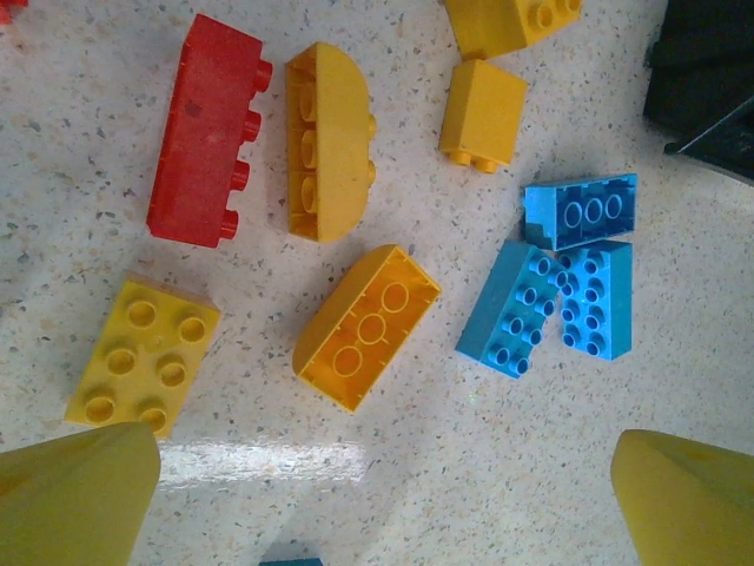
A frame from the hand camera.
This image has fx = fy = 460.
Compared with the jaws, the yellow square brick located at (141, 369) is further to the left in the image.
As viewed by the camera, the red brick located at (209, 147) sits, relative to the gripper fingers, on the left.
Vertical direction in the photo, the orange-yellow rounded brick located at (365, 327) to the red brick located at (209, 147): up.
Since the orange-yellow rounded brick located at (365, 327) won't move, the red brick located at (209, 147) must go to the right in the image to meet it.
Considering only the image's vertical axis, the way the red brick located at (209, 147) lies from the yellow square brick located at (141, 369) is up.
